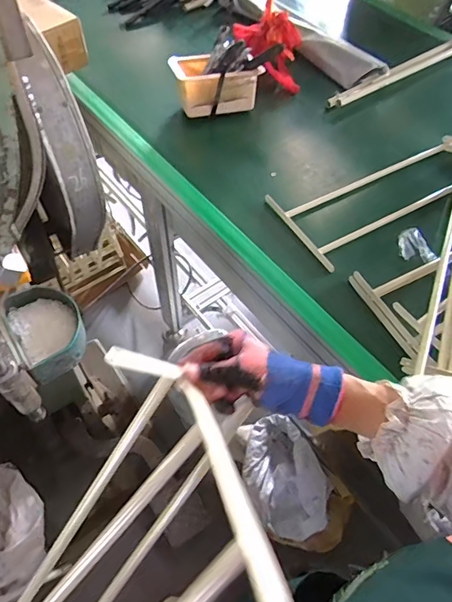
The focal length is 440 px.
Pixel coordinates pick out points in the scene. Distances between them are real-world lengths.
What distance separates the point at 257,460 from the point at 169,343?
2.301 ft

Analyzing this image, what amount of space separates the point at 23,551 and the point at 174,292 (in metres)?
0.899

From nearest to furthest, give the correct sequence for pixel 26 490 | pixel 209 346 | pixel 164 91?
pixel 209 346 → pixel 26 490 → pixel 164 91

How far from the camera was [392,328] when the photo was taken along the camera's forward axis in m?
0.821

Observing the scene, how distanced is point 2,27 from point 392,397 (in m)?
0.430

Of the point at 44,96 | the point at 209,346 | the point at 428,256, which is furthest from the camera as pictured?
the point at 428,256

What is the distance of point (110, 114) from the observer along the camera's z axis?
1.224 meters

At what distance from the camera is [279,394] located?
428mm

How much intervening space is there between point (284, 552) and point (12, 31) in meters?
1.381

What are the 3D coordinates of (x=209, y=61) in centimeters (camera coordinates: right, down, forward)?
(-4.6, -67.0, 123.3)

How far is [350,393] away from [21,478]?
1.161m

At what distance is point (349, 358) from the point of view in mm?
782

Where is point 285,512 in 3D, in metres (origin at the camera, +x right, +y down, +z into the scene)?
(0.181, 0.643, 1.342)

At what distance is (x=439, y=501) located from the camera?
16.84 inches

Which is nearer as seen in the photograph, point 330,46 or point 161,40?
point 330,46

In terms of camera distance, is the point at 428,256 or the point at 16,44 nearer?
the point at 16,44

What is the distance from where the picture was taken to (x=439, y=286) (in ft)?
2.737

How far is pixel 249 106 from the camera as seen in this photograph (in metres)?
1.289

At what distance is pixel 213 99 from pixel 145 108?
4.025ft

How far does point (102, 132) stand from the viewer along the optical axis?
1.247 metres

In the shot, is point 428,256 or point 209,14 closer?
point 428,256

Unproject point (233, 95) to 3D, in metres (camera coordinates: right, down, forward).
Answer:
(0.020, -0.560, 1.206)

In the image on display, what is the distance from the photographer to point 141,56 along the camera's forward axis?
2.026 m
